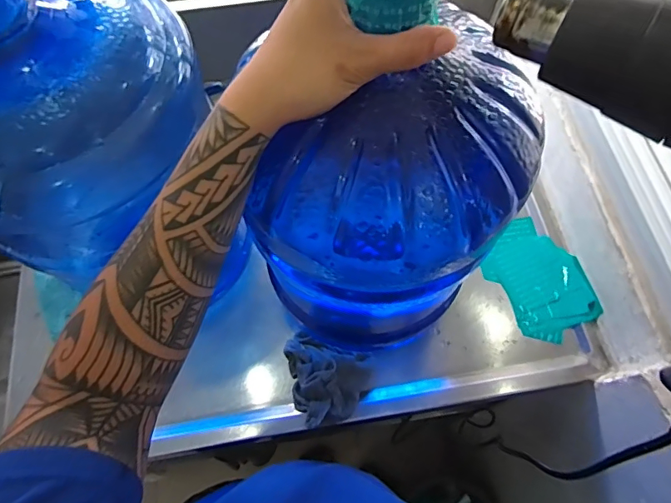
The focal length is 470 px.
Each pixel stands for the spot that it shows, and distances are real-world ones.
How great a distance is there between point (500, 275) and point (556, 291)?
0.075 metres

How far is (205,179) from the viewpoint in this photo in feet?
0.940

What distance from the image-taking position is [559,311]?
64.0 cm

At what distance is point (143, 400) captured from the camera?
0.316 m

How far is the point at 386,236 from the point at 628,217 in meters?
0.391

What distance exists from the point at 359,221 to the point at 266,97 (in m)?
0.104

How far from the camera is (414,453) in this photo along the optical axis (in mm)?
1298

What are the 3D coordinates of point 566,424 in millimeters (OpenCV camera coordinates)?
(335, 250, 687)

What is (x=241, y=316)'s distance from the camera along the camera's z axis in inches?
27.01

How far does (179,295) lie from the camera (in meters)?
0.306

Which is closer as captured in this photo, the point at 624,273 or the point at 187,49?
the point at 187,49

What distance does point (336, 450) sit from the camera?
1.311 meters

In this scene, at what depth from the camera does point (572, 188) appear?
25.34 inches

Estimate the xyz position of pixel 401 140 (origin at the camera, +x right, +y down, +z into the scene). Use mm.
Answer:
(43, -72, 308)

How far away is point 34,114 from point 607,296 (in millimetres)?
640

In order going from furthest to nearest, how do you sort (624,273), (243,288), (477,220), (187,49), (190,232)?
(243,288), (624,273), (187,49), (477,220), (190,232)

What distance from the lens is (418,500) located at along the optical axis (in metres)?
1.031

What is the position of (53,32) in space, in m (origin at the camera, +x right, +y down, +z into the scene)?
(-0.206, -0.160, 0.347)

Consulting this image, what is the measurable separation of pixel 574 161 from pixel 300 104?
0.482m

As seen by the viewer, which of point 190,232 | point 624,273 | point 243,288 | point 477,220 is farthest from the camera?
point 243,288

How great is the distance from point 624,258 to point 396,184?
1.293 feet

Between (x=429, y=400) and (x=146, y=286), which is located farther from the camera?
(x=429, y=400)

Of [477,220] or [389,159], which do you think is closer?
[389,159]
